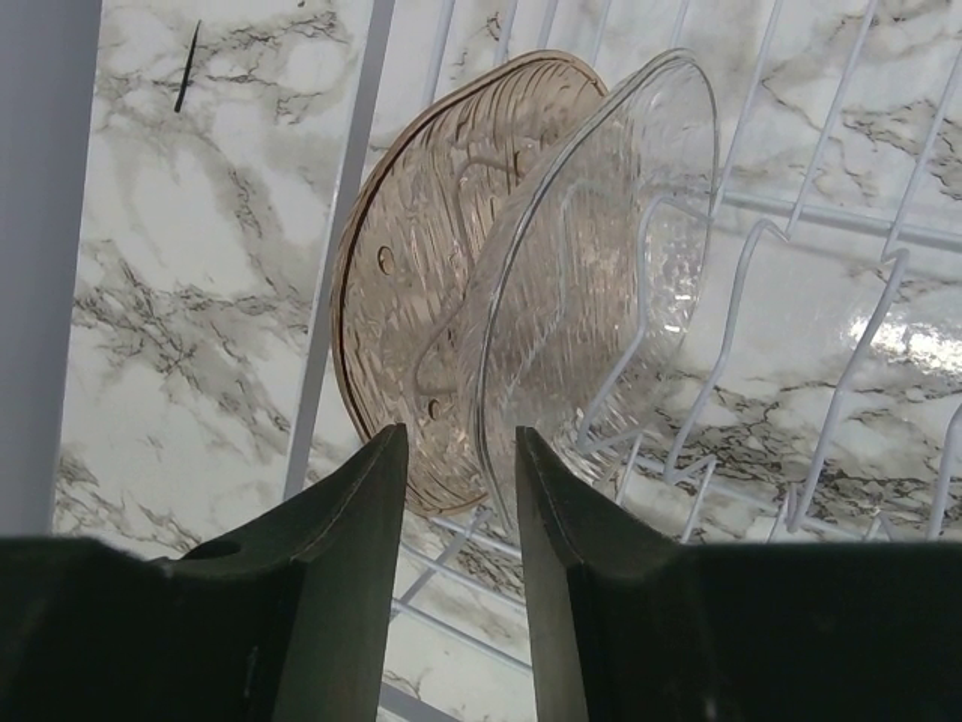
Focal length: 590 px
Determine the axial distance between the fingertips and the brownish plate located at (402, 315). 1.2 inches from the fingertips.
Is the dish rack located at (899, 236) leftward or rightward of the gripper? right
what sideways move puts the gripper in line with the brownish plate located at (402, 315)? Approximately 0.6 inches to the left.
Tell me how far into the scene the dish rack located at (899, 236) sits, measured from the camera. I'd say 8.6 inches.
